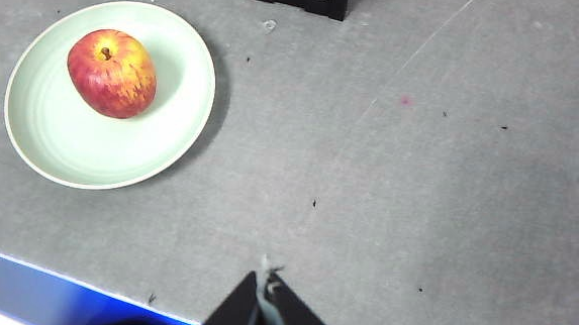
The breadth of the apple is about 0.067 metres.
The camera sees the apple at a depth of 0.381 metres.
